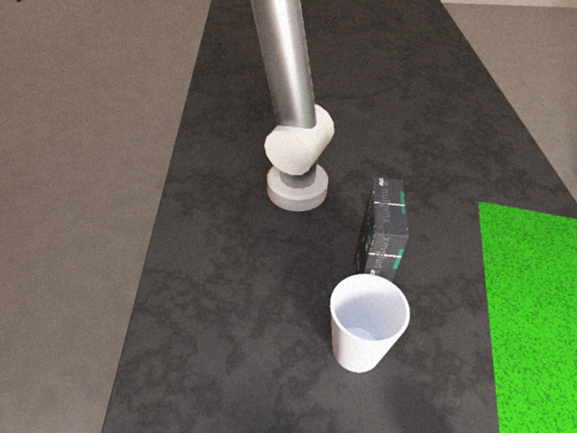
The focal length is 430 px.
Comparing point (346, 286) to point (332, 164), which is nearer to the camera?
point (346, 286)

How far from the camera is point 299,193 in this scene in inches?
27.40

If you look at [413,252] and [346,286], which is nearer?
[346,286]

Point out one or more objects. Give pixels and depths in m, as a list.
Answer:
- cup (367,319): 0.553 m
- box (382,230): 0.467 m

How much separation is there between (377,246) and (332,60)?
0.734m

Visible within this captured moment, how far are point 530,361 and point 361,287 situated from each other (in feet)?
0.813

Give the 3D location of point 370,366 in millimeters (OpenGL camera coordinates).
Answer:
(99, -183, -520)

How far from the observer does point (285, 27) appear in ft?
1.739

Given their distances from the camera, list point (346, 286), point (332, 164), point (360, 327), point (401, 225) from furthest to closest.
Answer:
1. point (332, 164)
2. point (360, 327)
3. point (346, 286)
4. point (401, 225)

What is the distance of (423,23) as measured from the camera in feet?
4.114

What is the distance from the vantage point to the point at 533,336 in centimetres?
57.1

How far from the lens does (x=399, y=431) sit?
0.486 m

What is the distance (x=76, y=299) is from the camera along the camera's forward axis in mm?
1284

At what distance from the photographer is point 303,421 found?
1.609ft

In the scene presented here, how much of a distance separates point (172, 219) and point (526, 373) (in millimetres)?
549

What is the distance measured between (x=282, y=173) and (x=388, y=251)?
0.271m

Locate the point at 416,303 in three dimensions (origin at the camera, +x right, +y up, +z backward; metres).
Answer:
(0.182, -0.123, -0.602)

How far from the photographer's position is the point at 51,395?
3.590ft
